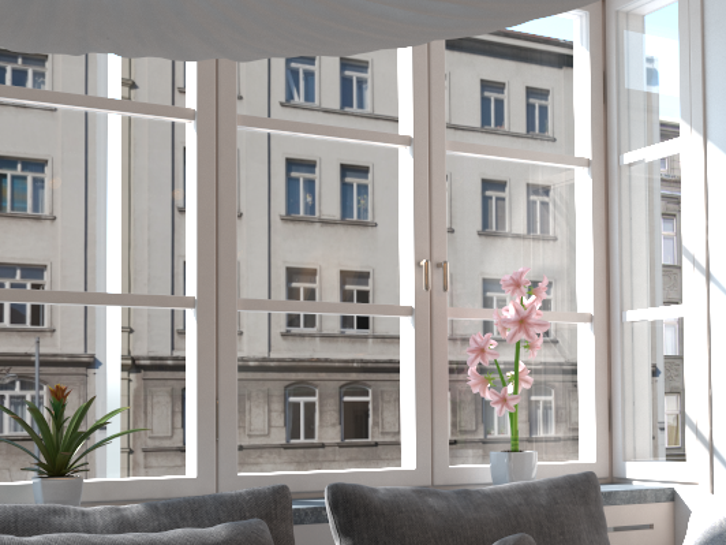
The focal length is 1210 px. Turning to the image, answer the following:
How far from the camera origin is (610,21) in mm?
4143

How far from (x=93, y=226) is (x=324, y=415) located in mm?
13704

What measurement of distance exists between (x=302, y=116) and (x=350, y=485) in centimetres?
5207

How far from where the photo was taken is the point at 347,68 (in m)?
54.5

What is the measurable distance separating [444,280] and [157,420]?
50.5m

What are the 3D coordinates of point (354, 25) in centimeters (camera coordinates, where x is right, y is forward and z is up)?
(-1, 126, 25)

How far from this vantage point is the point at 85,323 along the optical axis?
55651mm

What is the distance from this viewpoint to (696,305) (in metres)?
3.66

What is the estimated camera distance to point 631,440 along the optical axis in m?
16.7

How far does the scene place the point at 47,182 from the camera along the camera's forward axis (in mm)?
56193

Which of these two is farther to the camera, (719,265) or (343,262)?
(343,262)

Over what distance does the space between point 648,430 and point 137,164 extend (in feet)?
101

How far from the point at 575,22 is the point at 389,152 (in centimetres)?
2170

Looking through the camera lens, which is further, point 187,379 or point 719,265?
point 187,379

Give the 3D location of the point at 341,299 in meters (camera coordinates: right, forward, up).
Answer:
(-0.90, 53.54, -1.22)

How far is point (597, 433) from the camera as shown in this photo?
3.99 metres

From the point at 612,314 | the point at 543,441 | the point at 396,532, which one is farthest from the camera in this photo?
the point at 543,441

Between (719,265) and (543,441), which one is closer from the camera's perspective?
(719,265)

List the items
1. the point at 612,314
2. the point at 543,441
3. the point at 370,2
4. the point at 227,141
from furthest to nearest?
the point at 543,441 → the point at 612,314 → the point at 227,141 → the point at 370,2

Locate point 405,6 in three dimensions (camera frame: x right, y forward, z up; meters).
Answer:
(0.04, 1.20, 0.26)

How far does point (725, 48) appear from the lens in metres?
3.63

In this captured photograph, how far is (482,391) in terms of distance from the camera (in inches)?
146

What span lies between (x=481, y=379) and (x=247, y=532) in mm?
1233
